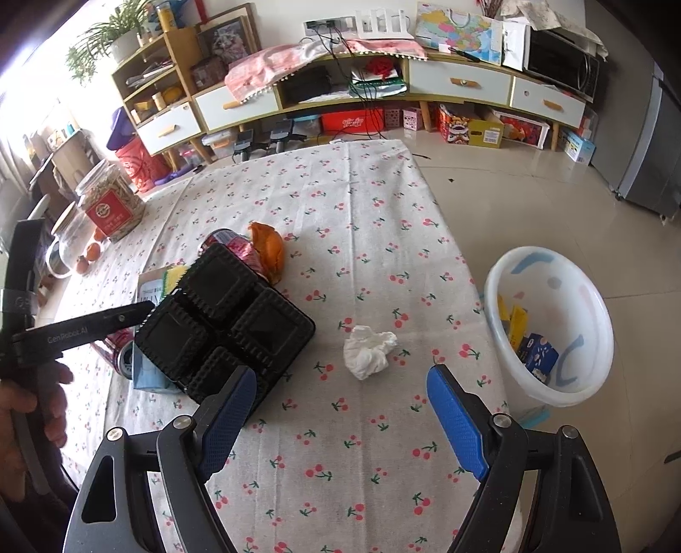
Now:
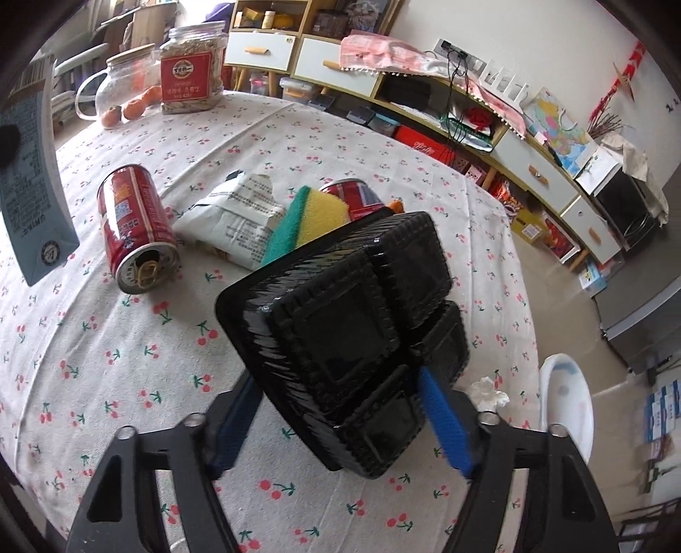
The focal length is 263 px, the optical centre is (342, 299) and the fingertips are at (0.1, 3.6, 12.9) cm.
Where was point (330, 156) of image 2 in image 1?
[222, 209]
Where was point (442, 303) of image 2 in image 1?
[245, 295]
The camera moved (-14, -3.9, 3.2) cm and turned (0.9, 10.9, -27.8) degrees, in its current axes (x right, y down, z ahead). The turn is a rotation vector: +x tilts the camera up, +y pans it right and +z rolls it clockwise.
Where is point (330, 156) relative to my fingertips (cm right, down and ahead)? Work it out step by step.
Match in image 1: (222, 209)
Lens distortion: too large to triangulate
Estimated depth ~ 27.8 cm
Right of the camera ~ -1.4 cm
Down from the camera ~ -17.0 cm
From the fingertips = (right, down, depth) - fingertips = (-1.4, -17.0, 27.8) - (0.1, 3.6, 12.9) = (-1.5, -20.6, 14.9) cm
Would the fingertips close on that exact spot? no
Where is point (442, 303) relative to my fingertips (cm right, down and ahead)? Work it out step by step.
Match in image 1: (245, 295)
Lens distortion: small
With the camera's turn undone = (245, 295) rotated by (-0.9, -10.9, 27.8) degrees = (199, 237)
Shift in x = 199 - 442 = -243 px
Pixels from centre = 199 - 342 = -143 px
Depth = (focal length * move right - pixels from centre * move ahead) / shift = (263 * (-14) - (-143) * 3.2) / (-243) = (-3682 - (-457.6)) / (-243) = -3224.4 / (-243) = 13.3 cm
Right of the camera ~ 5.3 cm
Down from the camera ~ 0.2 cm
From the fingertips = (right, down, depth) - fingertips = (5.3, 0.2, 13.3) - (0.1, 3.6, 12.9) = (5.2, -3.4, 0.4) cm
Would the fingertips close on that exact spot? no
